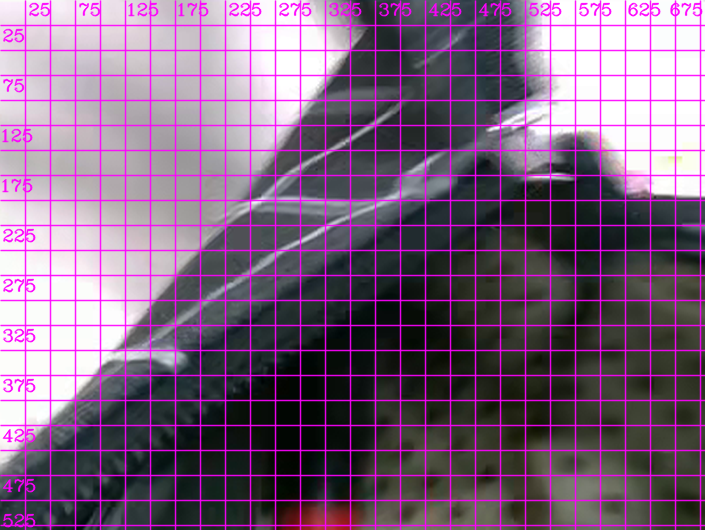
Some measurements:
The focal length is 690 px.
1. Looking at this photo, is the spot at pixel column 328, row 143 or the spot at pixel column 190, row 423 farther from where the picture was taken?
spot at pixel column 328, row 143
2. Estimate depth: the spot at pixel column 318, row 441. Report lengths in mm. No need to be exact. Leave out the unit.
101
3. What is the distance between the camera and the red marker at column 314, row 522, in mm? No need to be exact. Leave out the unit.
98
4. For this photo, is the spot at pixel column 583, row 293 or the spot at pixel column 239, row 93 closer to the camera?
spot at pixel column 583, row 293
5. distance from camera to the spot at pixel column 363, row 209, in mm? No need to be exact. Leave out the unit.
68
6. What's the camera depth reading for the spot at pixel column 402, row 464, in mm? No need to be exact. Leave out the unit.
104
